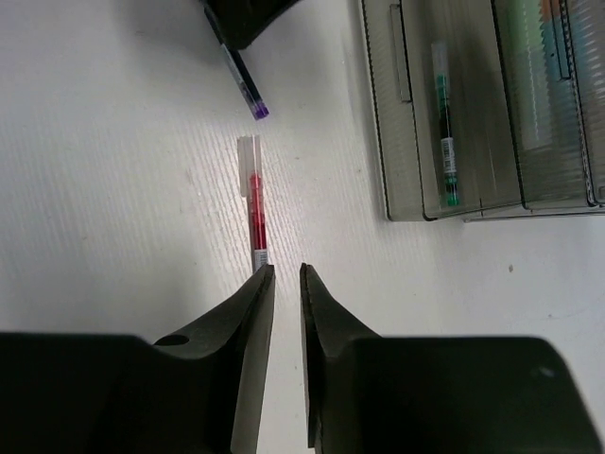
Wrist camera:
Based on this photo, what's the distance between the surface at column 152, row 328 and the red pen @ column 253, row 203, in cm? ~11 cm
Is the red pen @ column 253, row 203 more than 12 cm from where the picture was taken? (Y/N) Y
Please determine how far apart the surface at column 465, row 82 and the surface at column 289, row 360 are. Measure in cm. ~28 cm
Please give distance of the surface at column 304, row 365 from the surface at column 121, row 178. Measure in cm. ~19 cm
